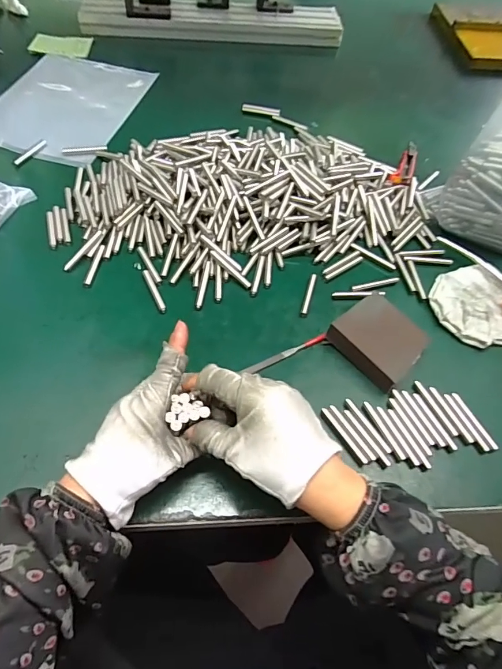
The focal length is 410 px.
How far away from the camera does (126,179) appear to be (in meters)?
0.521

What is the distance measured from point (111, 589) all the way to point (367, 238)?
1.701ft

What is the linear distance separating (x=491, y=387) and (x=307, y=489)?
27.3 centimetres

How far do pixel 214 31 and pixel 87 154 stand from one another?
475 millimetres

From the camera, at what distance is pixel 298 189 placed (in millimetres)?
511

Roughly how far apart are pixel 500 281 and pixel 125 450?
1.468ft

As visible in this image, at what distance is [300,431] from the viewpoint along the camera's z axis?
0.923 feet

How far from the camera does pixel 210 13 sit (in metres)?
0.826

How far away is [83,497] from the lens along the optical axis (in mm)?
271

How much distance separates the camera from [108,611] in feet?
1.560

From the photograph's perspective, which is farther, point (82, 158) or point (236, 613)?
point (82, 158)

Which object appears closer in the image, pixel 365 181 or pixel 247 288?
pixel 247 288

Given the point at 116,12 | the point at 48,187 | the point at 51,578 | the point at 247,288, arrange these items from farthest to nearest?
1. the point at 116,12
2. the point at 48,187
3. the point at 247,288
4. the point at 51,578

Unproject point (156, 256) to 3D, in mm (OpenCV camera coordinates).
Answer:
(-108, -89, 471)

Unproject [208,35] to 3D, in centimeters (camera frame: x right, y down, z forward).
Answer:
(-8.7, -60.8, 84.3)

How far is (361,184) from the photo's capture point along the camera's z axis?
0.530 m

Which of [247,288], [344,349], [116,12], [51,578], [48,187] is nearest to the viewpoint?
[51,578]

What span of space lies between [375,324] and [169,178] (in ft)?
1.001

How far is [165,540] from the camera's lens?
524 mm

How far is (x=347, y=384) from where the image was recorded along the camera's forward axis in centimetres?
39.5

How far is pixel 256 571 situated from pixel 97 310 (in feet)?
2.369

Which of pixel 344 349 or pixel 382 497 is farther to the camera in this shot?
pixel 344 349

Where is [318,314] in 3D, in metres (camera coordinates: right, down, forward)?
(0.072, -0.022, 0.444)
